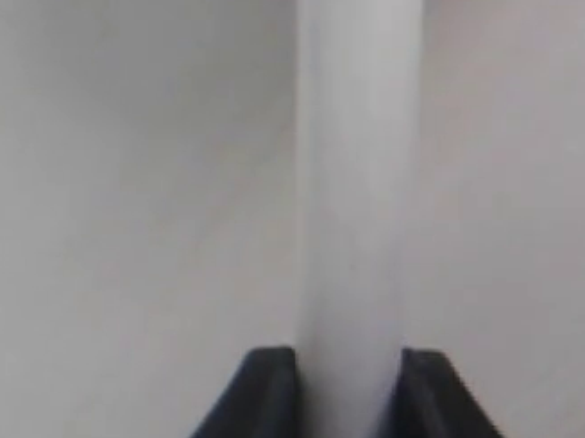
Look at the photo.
Can you tell how far the point at (439,303) is from the camera?
296 millimeters
distance the point at (99,2) and the point at (517,181)
150 millimeters
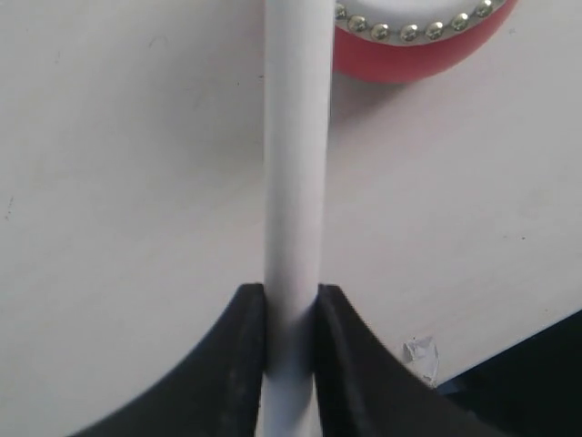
Can you tell how far the point at (321,370) is from the camera?
100 millimeters
distance the point at (321,370) and the point at (192,204)
241 millimeters
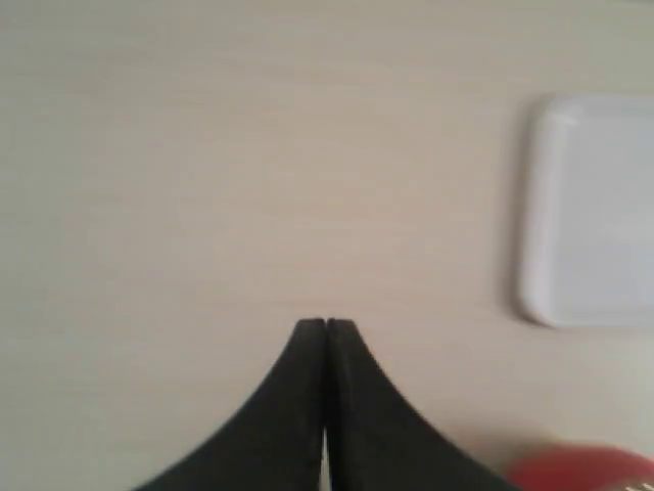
Can you tell how far the point at (342,405) is from the camera?
82 millimeters
distance the point at (110,322) and the point at (342,405)
325 millimeters
